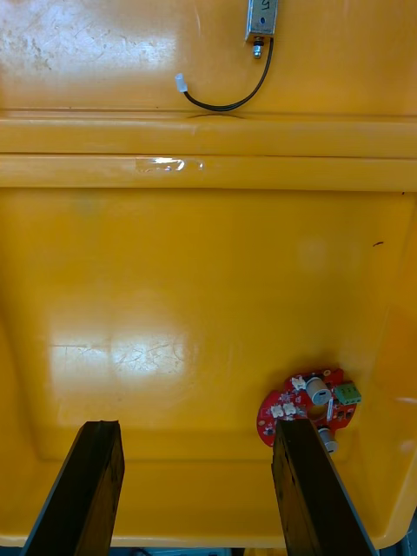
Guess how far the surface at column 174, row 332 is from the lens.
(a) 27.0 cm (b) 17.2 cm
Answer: (a)
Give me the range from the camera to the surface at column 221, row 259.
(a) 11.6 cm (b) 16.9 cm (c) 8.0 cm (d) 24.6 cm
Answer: (d)
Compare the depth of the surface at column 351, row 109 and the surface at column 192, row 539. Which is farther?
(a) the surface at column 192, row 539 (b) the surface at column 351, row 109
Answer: (a)
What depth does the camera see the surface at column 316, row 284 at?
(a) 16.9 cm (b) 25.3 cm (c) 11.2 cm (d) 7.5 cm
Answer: (b)
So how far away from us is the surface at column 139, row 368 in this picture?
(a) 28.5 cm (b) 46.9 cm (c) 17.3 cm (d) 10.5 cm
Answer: (a)
